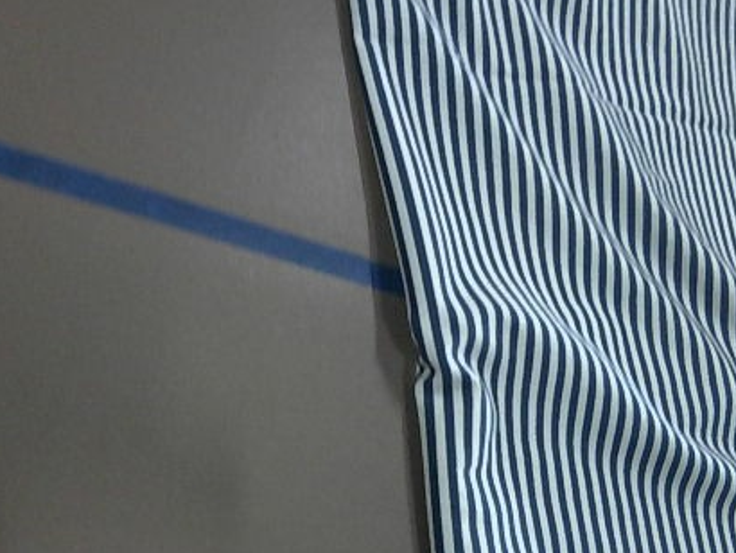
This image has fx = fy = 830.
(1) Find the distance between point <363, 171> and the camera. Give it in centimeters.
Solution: 26.4cm
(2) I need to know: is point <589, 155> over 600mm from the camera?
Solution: no
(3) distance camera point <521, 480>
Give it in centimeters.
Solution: 26.5cm
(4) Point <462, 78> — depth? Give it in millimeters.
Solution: 291mm
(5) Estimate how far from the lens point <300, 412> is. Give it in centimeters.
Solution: 23.1cm
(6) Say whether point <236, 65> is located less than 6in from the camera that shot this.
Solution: no
